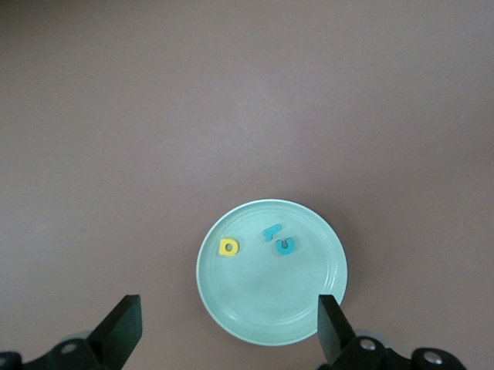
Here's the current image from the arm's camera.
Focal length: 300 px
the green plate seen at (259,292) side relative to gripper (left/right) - Right.
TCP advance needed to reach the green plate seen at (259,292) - 243 mm.
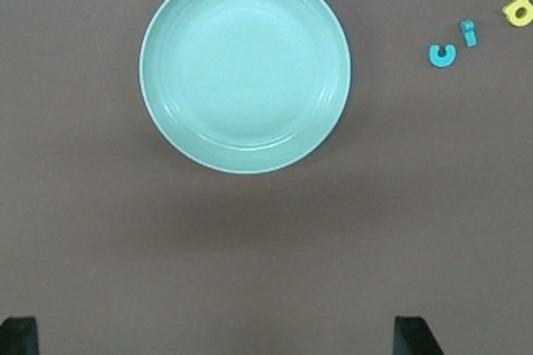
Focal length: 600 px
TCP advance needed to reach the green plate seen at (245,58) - 425 mm.
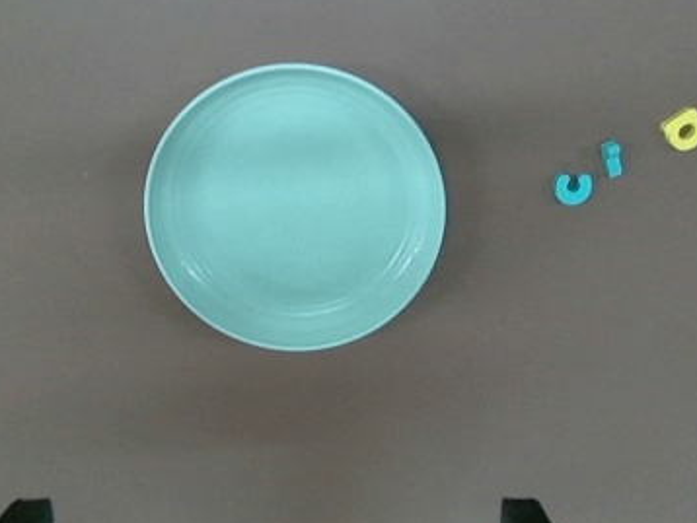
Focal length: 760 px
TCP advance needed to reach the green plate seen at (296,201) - 357 mm.
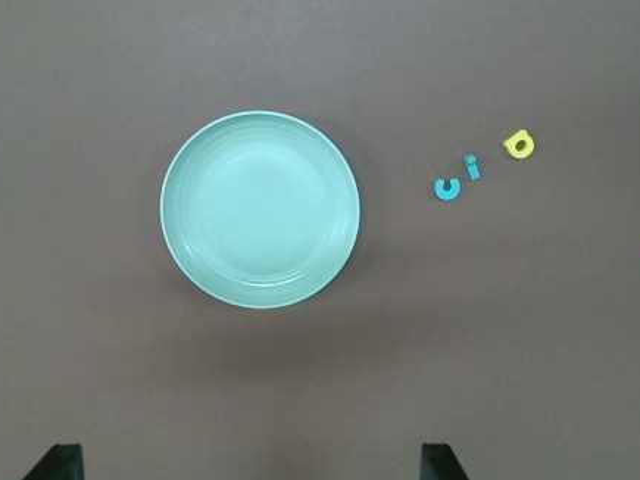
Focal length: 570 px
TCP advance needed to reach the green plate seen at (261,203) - 426 mm.
